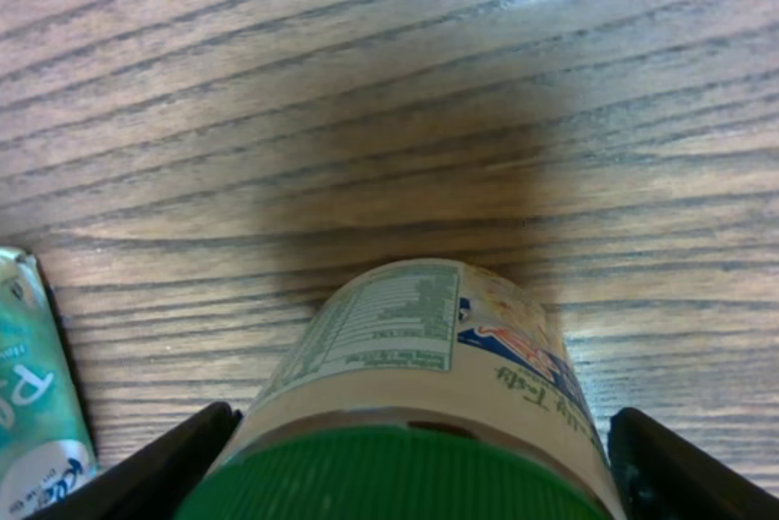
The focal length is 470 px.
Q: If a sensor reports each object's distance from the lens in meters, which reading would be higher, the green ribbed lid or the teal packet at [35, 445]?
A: the teal packet
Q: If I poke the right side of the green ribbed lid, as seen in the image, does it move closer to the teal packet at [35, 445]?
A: yes
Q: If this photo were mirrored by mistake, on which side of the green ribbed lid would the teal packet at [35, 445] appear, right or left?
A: right
